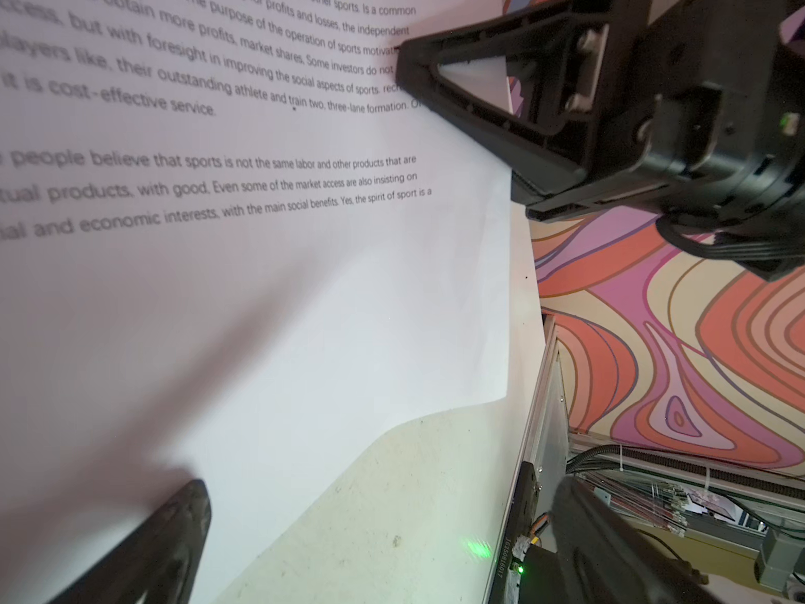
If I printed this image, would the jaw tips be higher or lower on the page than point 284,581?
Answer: Higher
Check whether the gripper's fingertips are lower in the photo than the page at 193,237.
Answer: Yes
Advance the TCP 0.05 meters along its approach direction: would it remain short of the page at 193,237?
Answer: No
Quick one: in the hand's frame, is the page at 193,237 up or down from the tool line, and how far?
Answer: 0.061 meters up
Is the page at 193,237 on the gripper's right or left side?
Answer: Left
